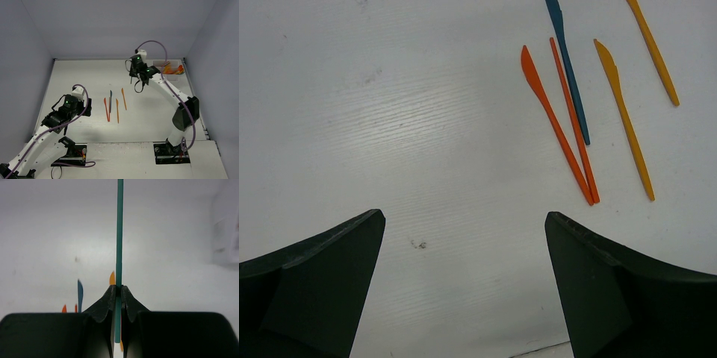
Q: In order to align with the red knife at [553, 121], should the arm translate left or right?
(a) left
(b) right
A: (b)
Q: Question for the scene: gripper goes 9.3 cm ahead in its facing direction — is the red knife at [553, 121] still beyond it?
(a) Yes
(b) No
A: (a)
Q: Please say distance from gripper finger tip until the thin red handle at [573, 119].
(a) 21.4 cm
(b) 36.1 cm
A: (a)
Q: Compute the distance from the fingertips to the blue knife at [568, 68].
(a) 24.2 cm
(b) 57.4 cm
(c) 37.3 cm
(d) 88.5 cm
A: (a)
